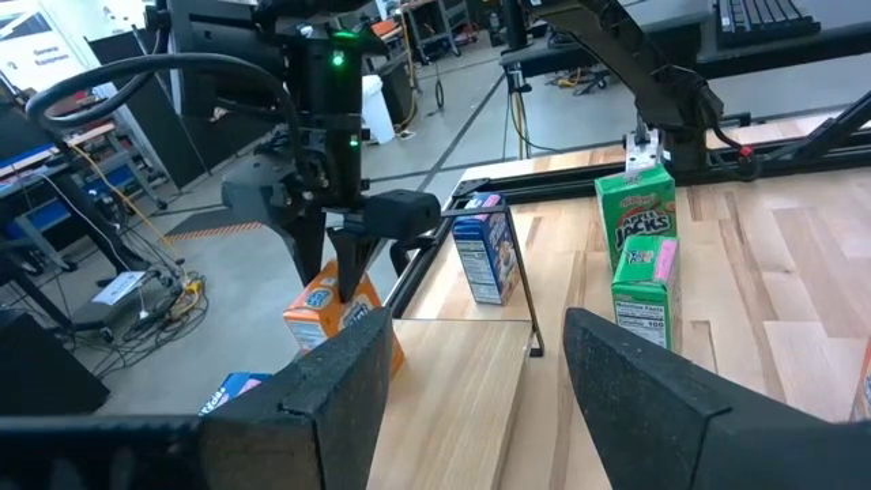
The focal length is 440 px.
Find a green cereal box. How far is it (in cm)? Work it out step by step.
Location: (633, 192)
Edges: (604, 224), (674, 209)
Span in the image = √((674 − 604)² + (224 − 209)²) = 72 px
Physical span ≈ 7.1 cm
Depth = focal length × physical span / span in the image = 440 × 7.1 / 72 = 43.4 cm
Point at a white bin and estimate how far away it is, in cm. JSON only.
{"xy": [376, 116], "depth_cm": 429.3}
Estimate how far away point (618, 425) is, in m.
0.080
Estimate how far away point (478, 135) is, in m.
3.748
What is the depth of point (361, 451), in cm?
8.1
